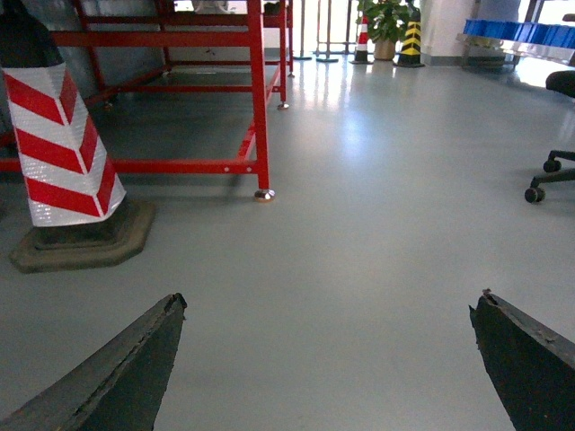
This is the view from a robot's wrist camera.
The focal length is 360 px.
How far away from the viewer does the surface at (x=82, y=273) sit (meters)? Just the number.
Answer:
0.991
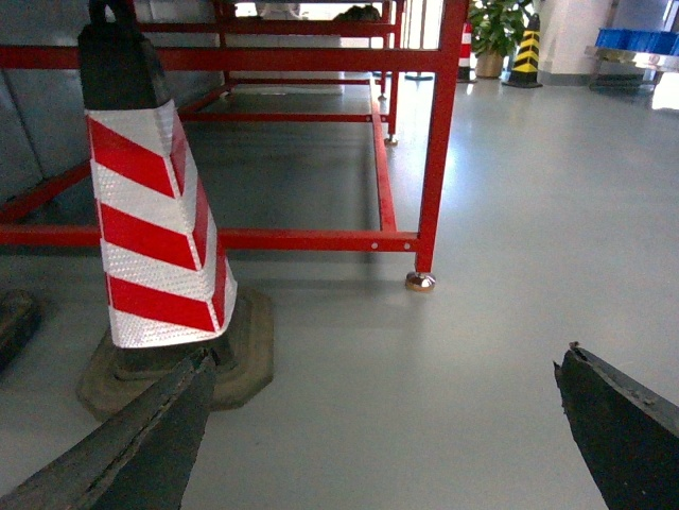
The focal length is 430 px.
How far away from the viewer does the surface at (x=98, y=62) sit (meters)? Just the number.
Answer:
0.596
